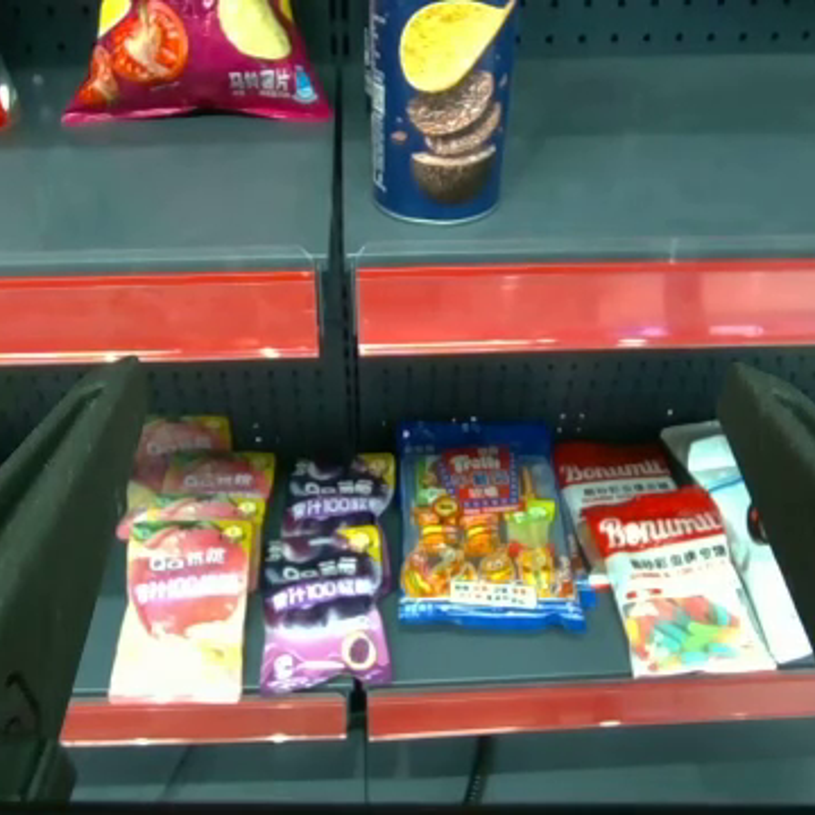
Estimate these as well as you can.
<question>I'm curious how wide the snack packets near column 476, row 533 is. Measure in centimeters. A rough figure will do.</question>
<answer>15</answer>
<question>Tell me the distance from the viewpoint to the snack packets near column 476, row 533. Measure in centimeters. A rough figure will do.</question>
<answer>69</answer>
